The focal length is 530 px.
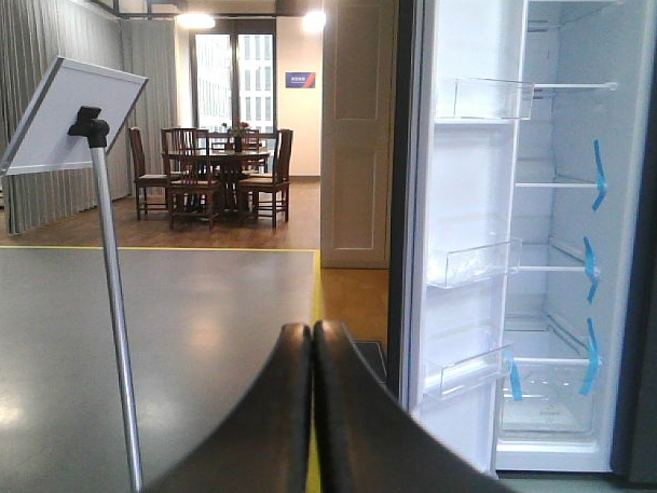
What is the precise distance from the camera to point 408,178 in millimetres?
1226

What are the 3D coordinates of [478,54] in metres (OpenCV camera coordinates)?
(0.356, -0.458, 1.269)

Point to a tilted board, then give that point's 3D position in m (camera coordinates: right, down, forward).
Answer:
(70, 115), at (-0.451, -0.229, 0.916)

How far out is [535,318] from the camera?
6.849 feet

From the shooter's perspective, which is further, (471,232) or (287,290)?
(287,290)

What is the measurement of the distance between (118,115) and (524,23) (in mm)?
981

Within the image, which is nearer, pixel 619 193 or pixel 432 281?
pixel 432 281

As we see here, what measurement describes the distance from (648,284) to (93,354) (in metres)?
2.33

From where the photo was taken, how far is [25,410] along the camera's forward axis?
2081 millimetres

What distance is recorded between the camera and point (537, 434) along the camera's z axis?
1.74 metres

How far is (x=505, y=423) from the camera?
5.685 ft

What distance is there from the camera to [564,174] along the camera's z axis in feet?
6.28

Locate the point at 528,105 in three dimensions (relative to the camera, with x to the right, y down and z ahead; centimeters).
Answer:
(50.0, -35.6, 134.8)

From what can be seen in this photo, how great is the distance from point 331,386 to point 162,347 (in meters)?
2.76

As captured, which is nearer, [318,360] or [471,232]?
[318,360]

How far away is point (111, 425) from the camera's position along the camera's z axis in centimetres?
198.0

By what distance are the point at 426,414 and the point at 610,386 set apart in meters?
0.64

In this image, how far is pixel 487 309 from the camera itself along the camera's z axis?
1.46 meters
